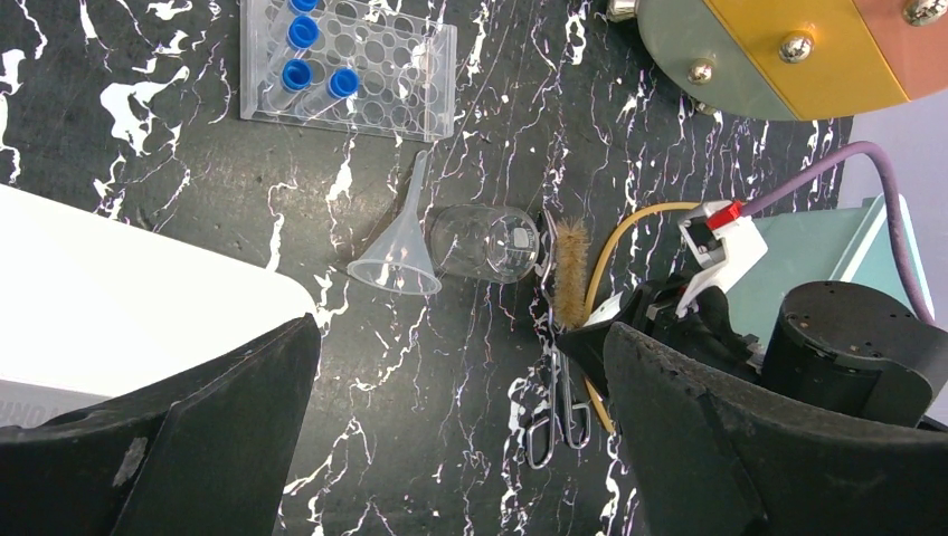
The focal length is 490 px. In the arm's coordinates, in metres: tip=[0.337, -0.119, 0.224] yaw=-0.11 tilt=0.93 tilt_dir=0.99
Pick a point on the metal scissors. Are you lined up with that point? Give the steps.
Metal scissors: pixel (548, 421)
Where the gripper would land, going straight down: (301, 278)
Error right in the image: about 0.220 m
Error up in the image: about -0.145 m
Image right, in the arm's axes = (cos(yaw), sin(yaw)) = (cos(-0.11), sin(-0.11)) = (0.994, -0.110)
Image up, in the arm's axes = (-sin(yaw), cos(yaw)) = (0.110, 0.994)
Move = error right * image right + error up * image up = 0.220 * (0.994, -0.110) + (-0.145) * (0.110, 0.994) = (0.203, -0.168) m
Target = tip + move = (0.337, -0.119) + (0.203, -0.168) = (0.540, -0.287) m
Distance to move = sqrt(0.203^2 + (-0.168)^2) = 0.264 m
Lined up (within 0.02 m)? 0.264 >= 0.02, so no
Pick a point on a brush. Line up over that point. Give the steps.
Brush: pixel (570, 274)
Where the gripper would land, going straight down: (301, 278)
Error right in the image: about 0.211 m
Error up in the image: about -0.004 m
Image right, in the arm's axes = (cos(yaw), sin(yaw)) = (cos(-0.11), sin(-0.11)) = (0.994, -0.110)
Image up, in the arm's axes = (-sin(yaw), cos(yaw)) = (0.110, 0.994)
Move = error right * image right + error up * image up = 0.211 * (0.994, -0.110) + (-0.004) * (0.110, 0.994) = (0.209, -0.027) m
Target = tip + move = (0.337, -0.119) + (0.209, -0.027) = (0.546, -0.146) m
Distance to move = sqrt(0.209^2 + (-0.027)^2) = 0.211 m
Already lined up (within 0.02 m)? 0.211 >= 0.02, so no
